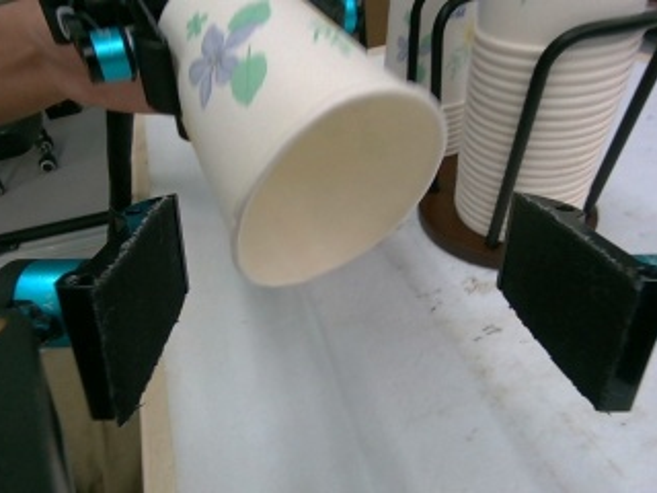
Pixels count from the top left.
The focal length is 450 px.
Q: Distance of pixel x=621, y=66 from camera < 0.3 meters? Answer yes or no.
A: Yes.
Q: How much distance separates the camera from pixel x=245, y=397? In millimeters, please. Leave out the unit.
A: 210
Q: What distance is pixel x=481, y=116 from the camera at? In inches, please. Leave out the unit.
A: 9.1
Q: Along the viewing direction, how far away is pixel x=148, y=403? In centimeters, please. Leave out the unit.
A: 21.1
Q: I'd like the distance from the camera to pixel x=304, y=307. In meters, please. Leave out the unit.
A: 0.251
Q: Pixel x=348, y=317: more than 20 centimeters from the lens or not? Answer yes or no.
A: Yes.
